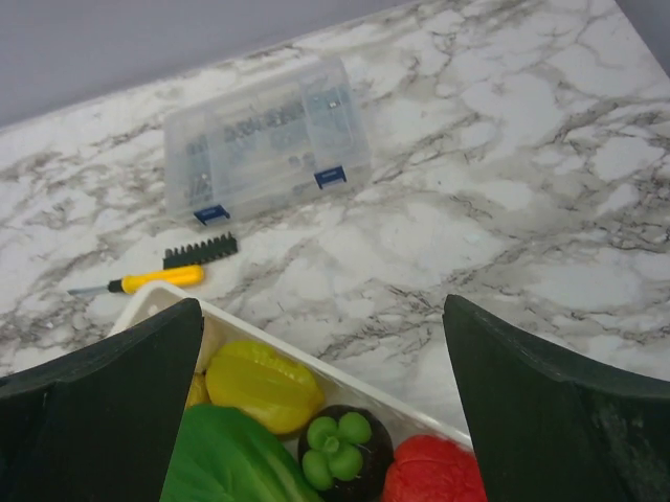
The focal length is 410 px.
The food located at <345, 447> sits 15 centimetres from the gripper's fingertips.
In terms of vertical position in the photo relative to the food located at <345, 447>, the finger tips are further up.
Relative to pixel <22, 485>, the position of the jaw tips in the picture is higher.
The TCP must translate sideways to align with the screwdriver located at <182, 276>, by 14 centimetres to the left.
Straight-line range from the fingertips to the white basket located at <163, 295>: 21 centimetres.
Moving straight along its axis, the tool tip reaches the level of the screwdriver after 15 centimetres.
